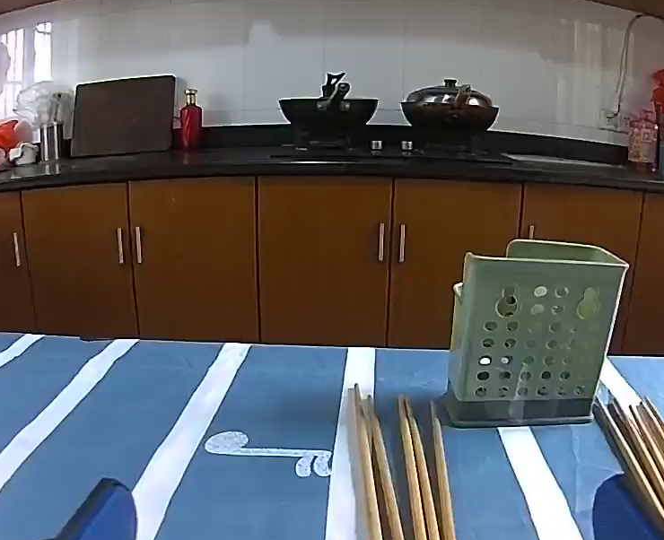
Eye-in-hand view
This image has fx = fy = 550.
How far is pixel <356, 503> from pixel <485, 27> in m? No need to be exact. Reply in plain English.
They're about 2.0 m apart.

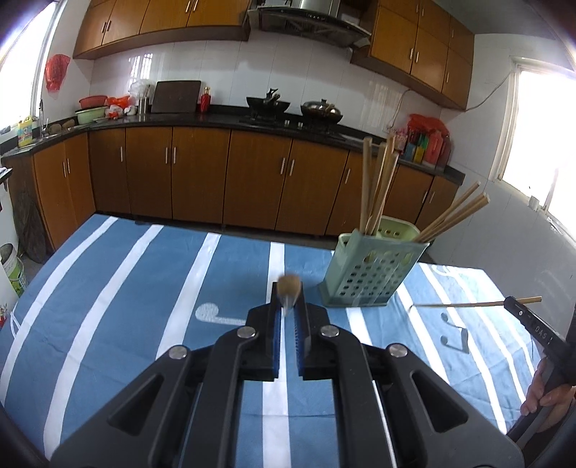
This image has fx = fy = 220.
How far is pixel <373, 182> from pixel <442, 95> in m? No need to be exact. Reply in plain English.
They're about 2.0 m apart.

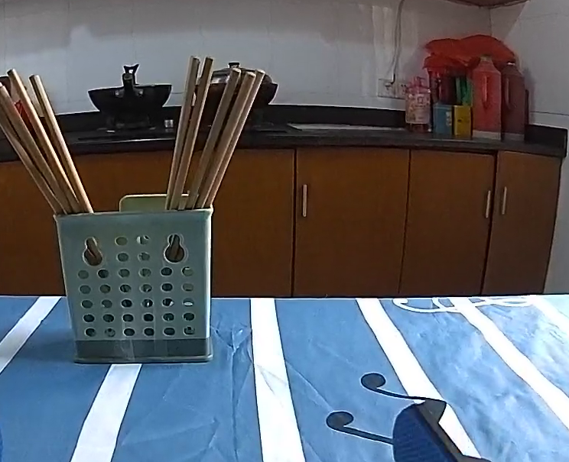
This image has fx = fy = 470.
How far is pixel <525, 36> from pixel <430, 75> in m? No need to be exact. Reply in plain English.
They're about 0.5 m apart.

